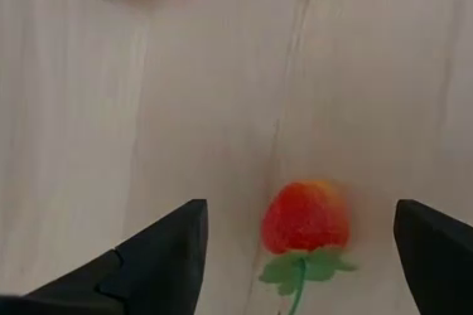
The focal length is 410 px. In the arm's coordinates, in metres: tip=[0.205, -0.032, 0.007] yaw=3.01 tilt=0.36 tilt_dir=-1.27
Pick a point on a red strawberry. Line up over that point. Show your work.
Red strawberry: pixel (304, 217)
Where the gripper would land: (295, 208)
Error right in the image ≈ 0.002 m
Error up in the image ≈ -0.003 m
Image right, in the arm's axes = (cos(yaw), sin(yaw)) = (cos(3.01), sin(3.01)) = (-0.991, 0.131)
Image up, in the arm's axes = (-sin(yaw), cos(yaw)) = (-0.131, -0.991)
Move = error right × image right + error up × image up = 0.002 × (-0.991, 0.131) + (-0.003) × (-0.131, -0.991) = (-0.002, 0.003) m
New position = tip + move = (0.205, -0.032) + (-0.002, 0.003) = (0.203, -0.029) m
Distance to move = √((-0.002)² + 0.003²) = 0.004 m
Lined up already (within 0.02 m)? 0.004 < 0.02, so yes
